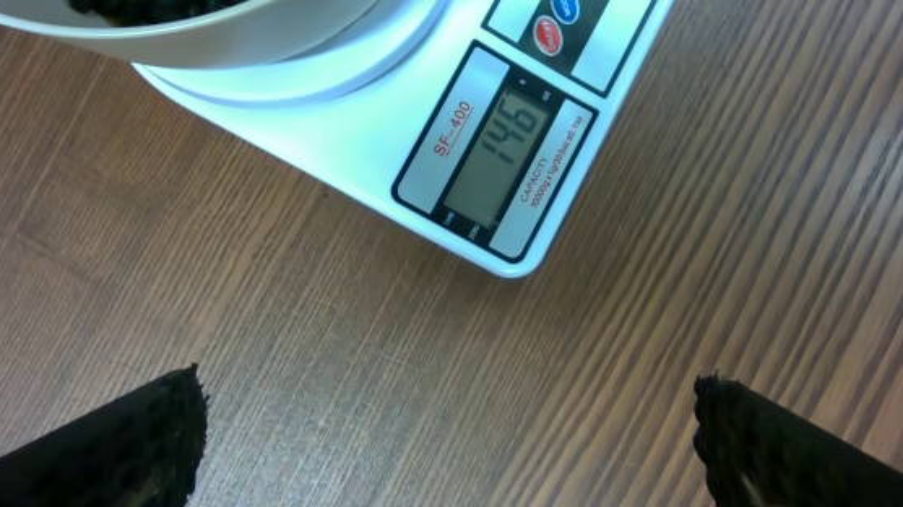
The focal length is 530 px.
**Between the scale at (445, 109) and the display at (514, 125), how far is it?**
About 2.7 centimetres.

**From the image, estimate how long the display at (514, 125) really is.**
About 5.1 centimetres.

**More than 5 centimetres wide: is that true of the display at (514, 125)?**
No.

